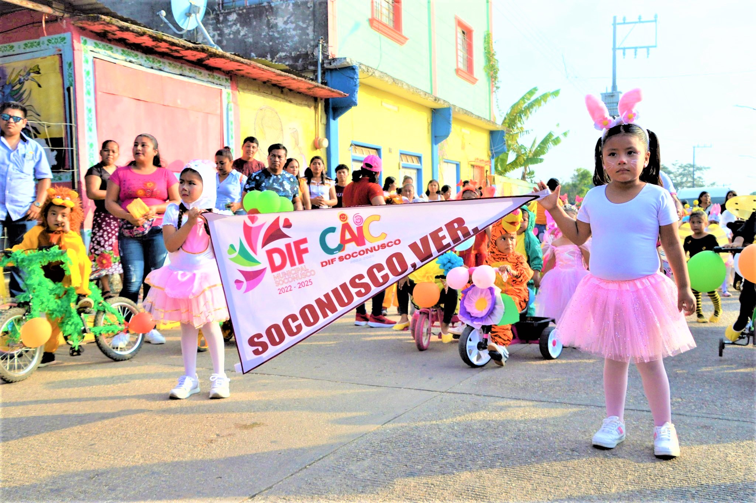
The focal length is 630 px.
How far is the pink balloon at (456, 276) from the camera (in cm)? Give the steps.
Edges: (458, 266), (457, 289)
Real span: about 19.2 cm
Apparent span = sqrt((458 - 457)^2 + (289 - 266)^2) = 23 px
Distance = focal length * real span / apparent span = 630 * 19.2 / 23 = 525.9 cm
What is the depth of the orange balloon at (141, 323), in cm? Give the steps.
Edges: (128, 323), (155, 323)
Real span: about 21.9 cm
Apparent span = 155 - 128 = 27 px
Distance = focal length * real span / apparent span = 630 * 21.9 / 27 = 511.0 cm
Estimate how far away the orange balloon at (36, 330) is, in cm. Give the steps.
Edges: (20, 332), (51, 332)
Real span: about 25.0 cm
Apparent span = 51 - 20 = 31 px
Distance = focal length * real span / apparent span = 630 * 25.0 / 31 = 508.1 cm
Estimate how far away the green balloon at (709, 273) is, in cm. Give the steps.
Edges: (706, 250), (706, 292)
Real span: about 32.8 cm
Apparent span = 292 - 250 = 42 px
Distance = focal length * real span / apparent span = 630 * 32.8 / 42 = 492.0 cm
